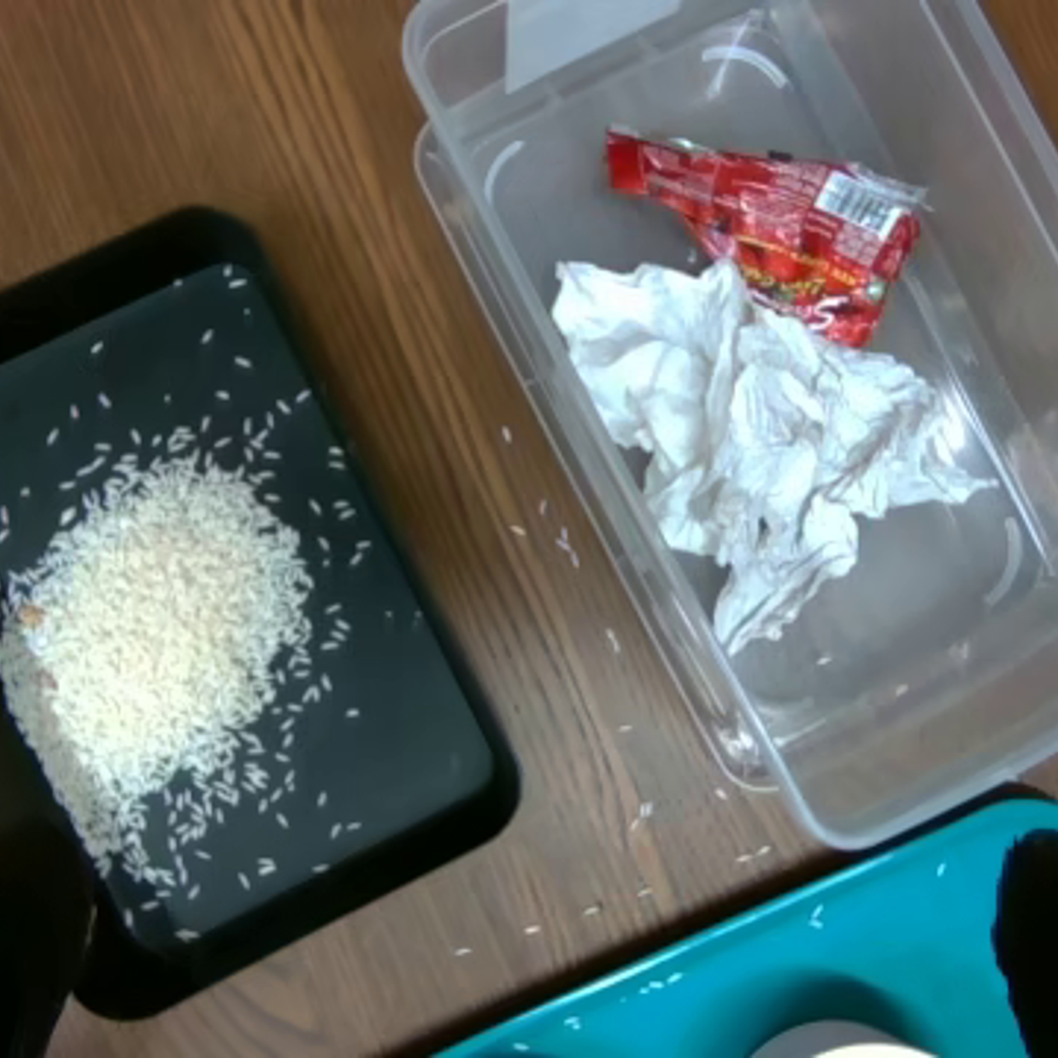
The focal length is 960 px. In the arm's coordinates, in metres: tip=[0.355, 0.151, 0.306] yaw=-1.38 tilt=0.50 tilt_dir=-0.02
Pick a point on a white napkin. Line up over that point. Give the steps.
White napkin: at (783, 421)
Where the gripper would land: (458, 637)
Gap right in the picture: about 0.126 m
Gap up in the picture: about 0.090 m
Picture right, in the arm's axes = (cos(yaw), sin(yaw)) = (cos(-1.38), sin(-1.38)) = (0.190, -0.982)
Picture up, in the arm's axes = (-sin(yaw), cos(yaw)) = (0.982, 0.190)
Move = gap right * picture right + gap up * picture up = 0.126 * (0.190, -0.982) + 0.090 * (0.982, 0.190) = (0.112, -0.107) m
New position = tip + move = (0.355, 0.151) + (0.112, -0.107) = (0.467, 0.044) m
Distance to move = sqrt(0.112^2 + (-0.107)^2) = 0.155 m
Already lined up (within 0.02 m)? 0.155 >= 0.02, so no
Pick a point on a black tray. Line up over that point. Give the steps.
Black tray: at (398, 747)
Where the gripper would land: (458, 637)
Gap right in the picture: about -0.025 m
Gap up in the picture: about -0.046 m
Picture right, in the arm's axes = (cos(yaw), sin(yaw)) = (cos(-1.38), sin(-1.38)) = (0.190, -0.982)
Picture up, in the arm's axes = (-sin(yaw), cos(yaw)) = (0.982, 0.190)
Move = gap right * picture right + gap up * picture up = -0.025 * (0.190, -0.982) + (-0.046) * (0.982, 0.190) = (-0.050, 0.016) m
New position = tip + move = (0.355, 0.151) + (-0.050, 0.016) = (0.305, 0.167) m
Distance to move = sqrt((-0.050)^2 + 0.016^2) = 0.052 m
Already lined up (within 0.02 m)? 0.052 >= 0.02, so no
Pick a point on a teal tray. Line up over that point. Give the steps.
Teal tray: at (868, 950)
Where the gripper would land: (458, 637)
Gap right in the picture: about 0.180 m
Gap up in the picture: about -0.137 m
Picture right, in the arm's axes = (cos(yaw), sin(yaw)) = (cos(-1.38), sin(-1.38)) = (0.190, -0.982)
Picture up, in the arm's axes = (-sin(yaw), cos(yaw)) = (0.982, 0.190)
Move = gap right * picture right + gap up * picture up = 0.180 * (0.190, -0.982) + (-0.137) * (0.982, 0.190) = (-0.100, -0.203) m
New position = tip + move = (0.355, 0.151) + (-0.100, -0.203) = (0.255, -0.052) m
Distance to move = sqrt((-0.100)^2 + (-0.203)^2) = 0.226 m
Already lined up (within 0.02 m)? 0.226 >= 0.02, so no
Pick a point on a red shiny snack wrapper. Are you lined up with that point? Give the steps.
Red shiny snack wrapper: at (815, 224)
Where the gripper would land: (458, 637)
Gap right in the picture: about 0.141 m
Gap up in the picture: about 0.170 m
Picture right, in the arm's axes = (cos(yaw), sin(yaw)) = (cos(-1.38), sin(-1.38)) = (0.190, -0.982)
Picture up, in the arm's axes = (-sin(yaw), cos(yaw)) = (0.982, 0.190)
Move = gap right * picture right + gap up * picture up = 0.141 * (0.190, -0.982) + 0.170 * (0.982, 0.190) = (0.194, -0.106) m
New position = tip + move = (0.355, 0.151) + (0.194, -0.106) = (0.549, 0.045) m
Distance to move = sqrt(0.194^2 + (-0.106)^2) = 0.221 m
Lined up (within 0.02 m)? 0.221 >= 0.02, so no
